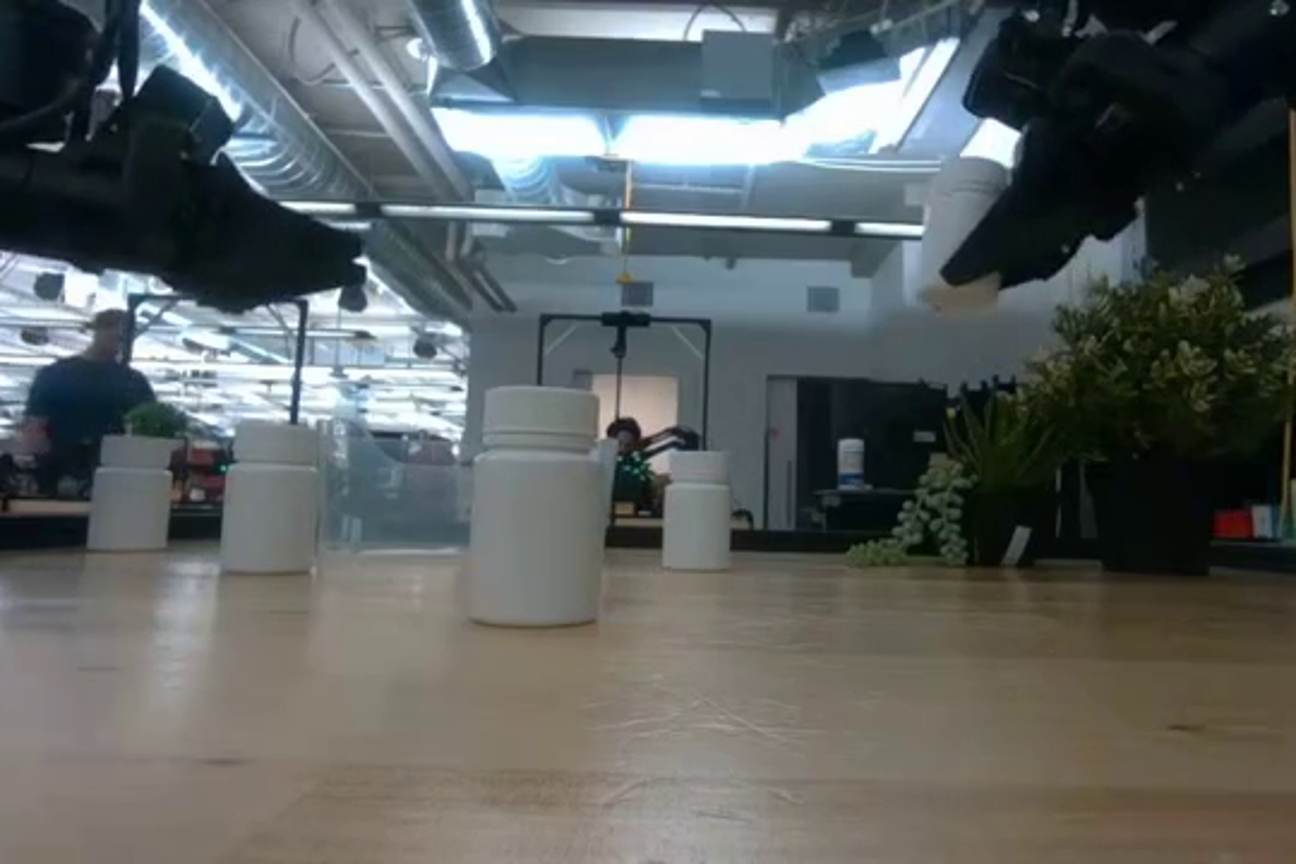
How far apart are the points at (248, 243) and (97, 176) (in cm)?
8.2
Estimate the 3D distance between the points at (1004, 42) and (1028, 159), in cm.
7.0
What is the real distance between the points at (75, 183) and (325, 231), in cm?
11.9
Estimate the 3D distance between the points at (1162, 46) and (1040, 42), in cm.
6.8
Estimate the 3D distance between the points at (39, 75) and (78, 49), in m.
0.031
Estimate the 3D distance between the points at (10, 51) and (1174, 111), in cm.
54.7
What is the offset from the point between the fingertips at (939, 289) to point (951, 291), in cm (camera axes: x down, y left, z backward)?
-0.2, -1.1, -1.5
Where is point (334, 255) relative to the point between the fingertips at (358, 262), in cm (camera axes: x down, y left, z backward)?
0.3, -0.1, 3.3
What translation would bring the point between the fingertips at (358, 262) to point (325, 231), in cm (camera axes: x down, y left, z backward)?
-1.0, 0.3, 3.6
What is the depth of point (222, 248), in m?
0.405
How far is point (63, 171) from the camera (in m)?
0.402
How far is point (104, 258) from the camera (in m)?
0.419
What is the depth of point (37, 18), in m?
0.406
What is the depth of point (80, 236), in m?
0.407
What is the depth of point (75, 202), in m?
0.401
